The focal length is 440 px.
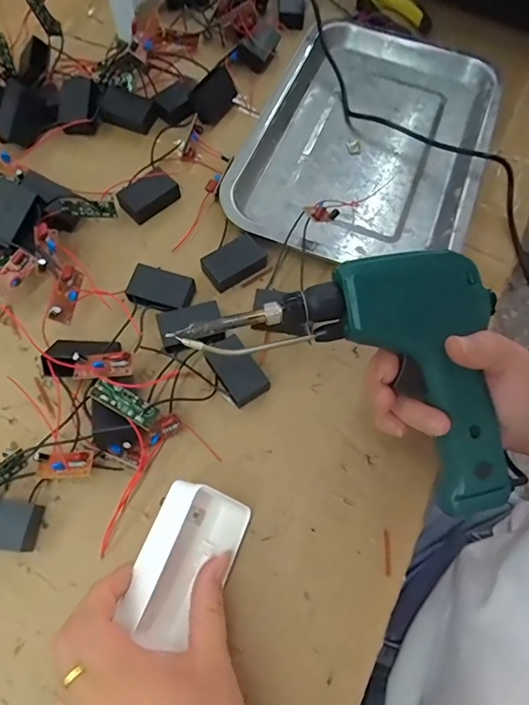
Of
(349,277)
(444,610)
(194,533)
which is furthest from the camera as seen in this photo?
(444,610)

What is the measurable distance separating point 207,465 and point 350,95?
40.2cm

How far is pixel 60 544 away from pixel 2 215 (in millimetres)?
242

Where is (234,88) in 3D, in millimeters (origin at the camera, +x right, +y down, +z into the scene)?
(-30, -267, 445)

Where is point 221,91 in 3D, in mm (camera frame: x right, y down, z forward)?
(-43, -263, 443)

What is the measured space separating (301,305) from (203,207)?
0.184 m

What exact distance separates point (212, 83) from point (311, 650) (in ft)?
1.595

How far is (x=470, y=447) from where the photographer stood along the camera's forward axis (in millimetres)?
272

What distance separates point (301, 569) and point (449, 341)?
173 millimetres

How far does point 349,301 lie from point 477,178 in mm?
249

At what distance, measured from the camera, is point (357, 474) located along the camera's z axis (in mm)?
312

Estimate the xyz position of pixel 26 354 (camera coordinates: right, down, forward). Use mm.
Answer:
(-184, 1, 339)

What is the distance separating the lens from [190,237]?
37.7cm

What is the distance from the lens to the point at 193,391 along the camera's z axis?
0.332 metres

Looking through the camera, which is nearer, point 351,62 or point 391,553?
point 391,553

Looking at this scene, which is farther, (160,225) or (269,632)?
(160,225)

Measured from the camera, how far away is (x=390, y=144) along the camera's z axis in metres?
0.439

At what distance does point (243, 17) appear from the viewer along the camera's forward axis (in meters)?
0.458

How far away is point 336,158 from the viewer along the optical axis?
0.423 meters

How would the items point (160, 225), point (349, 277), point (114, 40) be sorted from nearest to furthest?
point (349, 277)
point (160, 225)
point (114, 40)

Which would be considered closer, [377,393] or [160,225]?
[377,393]

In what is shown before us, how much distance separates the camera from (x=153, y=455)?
12.27 inches

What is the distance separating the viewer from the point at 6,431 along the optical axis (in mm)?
314
